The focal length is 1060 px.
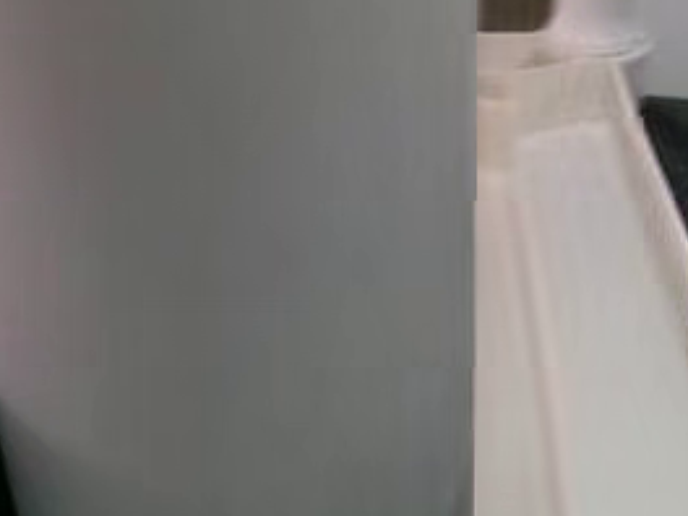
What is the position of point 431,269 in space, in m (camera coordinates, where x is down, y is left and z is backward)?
(0.001, -0.006, -0.070)

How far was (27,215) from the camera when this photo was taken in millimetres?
62

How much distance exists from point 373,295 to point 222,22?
0.068 ft

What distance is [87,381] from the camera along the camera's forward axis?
0.065 meters

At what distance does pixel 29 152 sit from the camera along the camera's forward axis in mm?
60

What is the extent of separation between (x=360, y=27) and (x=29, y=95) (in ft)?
0.063

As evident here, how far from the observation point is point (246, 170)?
60 mm

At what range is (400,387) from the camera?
72mm

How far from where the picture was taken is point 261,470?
6.8 centimetres

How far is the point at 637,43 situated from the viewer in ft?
1.621

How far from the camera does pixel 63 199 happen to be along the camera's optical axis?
0.060m

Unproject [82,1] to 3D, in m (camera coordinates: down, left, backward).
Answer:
(-0.014, 0.014, -0.055)

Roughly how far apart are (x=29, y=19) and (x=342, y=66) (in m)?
0.018

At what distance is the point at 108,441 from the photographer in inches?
2.66

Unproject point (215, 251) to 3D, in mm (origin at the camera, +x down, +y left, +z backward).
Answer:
(0, 8, -61)
